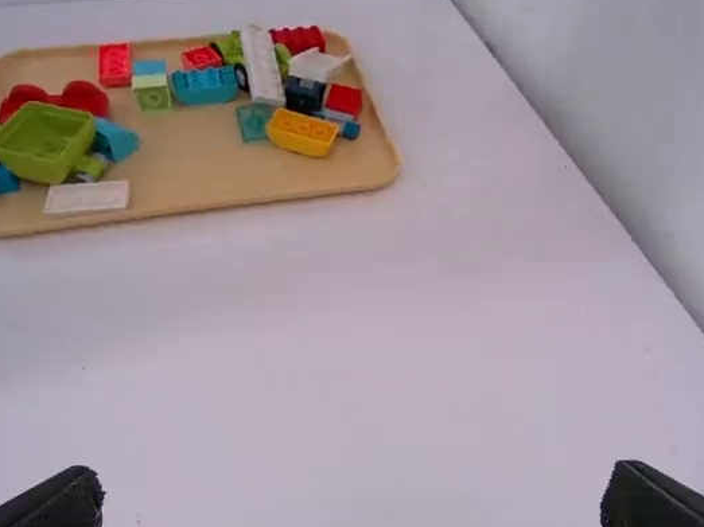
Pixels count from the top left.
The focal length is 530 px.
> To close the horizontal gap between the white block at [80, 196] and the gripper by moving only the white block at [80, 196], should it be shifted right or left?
right
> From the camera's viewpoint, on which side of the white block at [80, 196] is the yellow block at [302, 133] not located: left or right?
left
